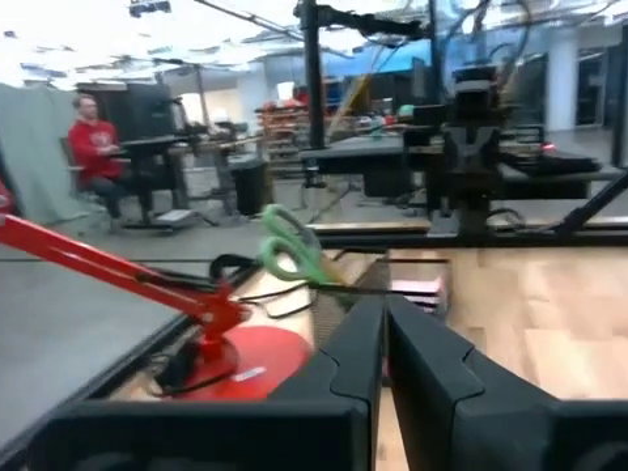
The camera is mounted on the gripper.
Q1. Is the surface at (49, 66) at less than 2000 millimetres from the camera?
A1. No.

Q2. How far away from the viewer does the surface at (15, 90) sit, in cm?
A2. 391.2 centimetres.

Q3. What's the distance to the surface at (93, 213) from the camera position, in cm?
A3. 427.5 centimetres.

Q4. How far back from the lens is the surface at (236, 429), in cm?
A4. 3.6 centimetres.

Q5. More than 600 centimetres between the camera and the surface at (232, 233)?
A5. No.

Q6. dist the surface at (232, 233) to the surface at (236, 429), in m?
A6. 3.202 metres.

